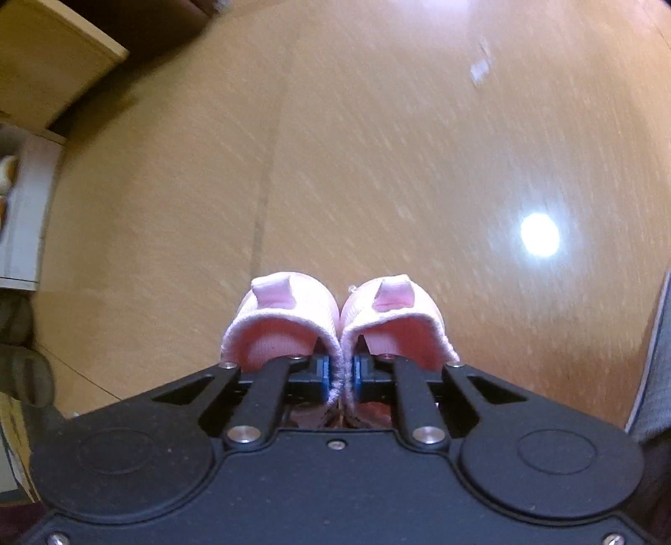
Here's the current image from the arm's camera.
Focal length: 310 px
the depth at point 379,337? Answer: 11.2 centimetres
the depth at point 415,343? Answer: 11.2 centimetres
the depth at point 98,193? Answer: 30.0 centimetres
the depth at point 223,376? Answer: 8.4 centimetres
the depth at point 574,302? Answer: 13.3 centimetres
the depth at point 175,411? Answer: 6.1 centimetres
